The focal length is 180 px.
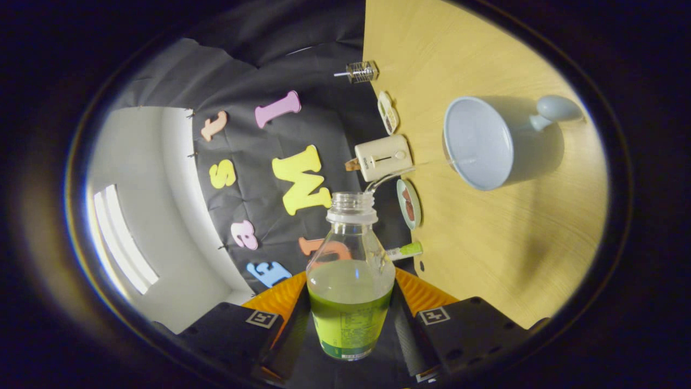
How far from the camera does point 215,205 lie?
3.344 ft

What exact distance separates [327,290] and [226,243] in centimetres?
141.2

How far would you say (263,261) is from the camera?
1059 millimetres

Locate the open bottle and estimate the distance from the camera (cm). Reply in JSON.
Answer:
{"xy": [350, 281], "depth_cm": 9.6}

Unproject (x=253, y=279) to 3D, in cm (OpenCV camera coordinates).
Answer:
(-77.1, 80.1, 113.1)

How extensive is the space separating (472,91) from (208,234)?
1.859 meters

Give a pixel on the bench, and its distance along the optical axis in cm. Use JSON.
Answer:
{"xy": [488, 243], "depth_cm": 22.3}

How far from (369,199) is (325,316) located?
0.104 meters

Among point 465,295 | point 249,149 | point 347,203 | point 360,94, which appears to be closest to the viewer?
point 347,203

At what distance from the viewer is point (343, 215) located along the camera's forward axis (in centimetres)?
11.0

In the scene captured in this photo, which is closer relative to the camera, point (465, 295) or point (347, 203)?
point (347, 203)

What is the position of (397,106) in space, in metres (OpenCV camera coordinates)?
(0.169, -0.334, 0.493)

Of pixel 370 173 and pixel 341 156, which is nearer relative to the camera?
pixel 370 173

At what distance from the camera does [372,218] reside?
113 mm

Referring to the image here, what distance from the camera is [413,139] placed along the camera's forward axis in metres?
0.478

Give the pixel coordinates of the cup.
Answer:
(490, 142)

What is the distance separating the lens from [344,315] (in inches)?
3.56

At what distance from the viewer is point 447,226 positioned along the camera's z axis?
1.345 feet

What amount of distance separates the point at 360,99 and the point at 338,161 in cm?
36.7

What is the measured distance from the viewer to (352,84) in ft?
2.311
